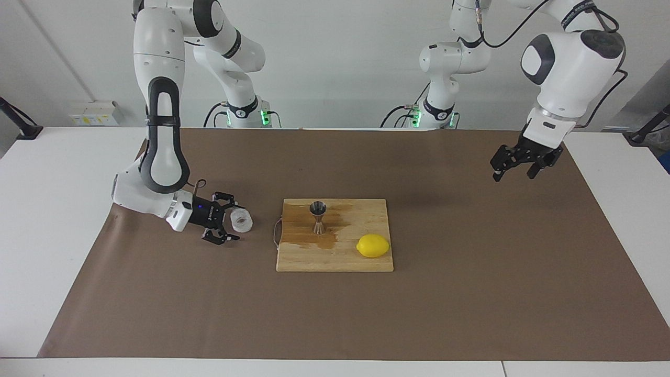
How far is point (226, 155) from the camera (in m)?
1.169
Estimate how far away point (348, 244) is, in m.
0.943
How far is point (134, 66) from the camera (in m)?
0.726
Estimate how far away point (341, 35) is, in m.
1.595
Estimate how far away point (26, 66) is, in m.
1.690
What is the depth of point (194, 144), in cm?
119.8
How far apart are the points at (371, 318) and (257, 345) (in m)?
0.295
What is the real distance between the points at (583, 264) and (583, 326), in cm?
18.8
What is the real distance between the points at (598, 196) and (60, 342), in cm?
163.1
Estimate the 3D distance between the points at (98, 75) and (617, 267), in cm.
240.9
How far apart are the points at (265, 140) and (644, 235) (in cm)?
128.5
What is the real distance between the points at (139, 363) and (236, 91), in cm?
90.5
